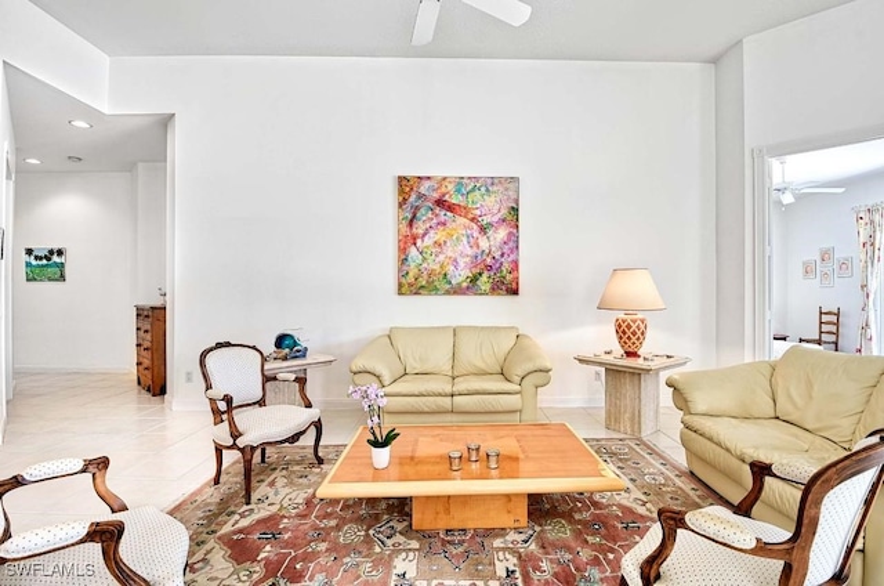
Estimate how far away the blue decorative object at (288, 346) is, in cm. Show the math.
Edge pixels: (274, 348), (307, 348)
Actual size ≈ 31.4 cm
Size in the image = 307 - 274 = 33 px
Focal length ≈ 440 px
Depth = focal length × actual size / size in the image = 440 × 31.4 / 33 = 418.7 cm
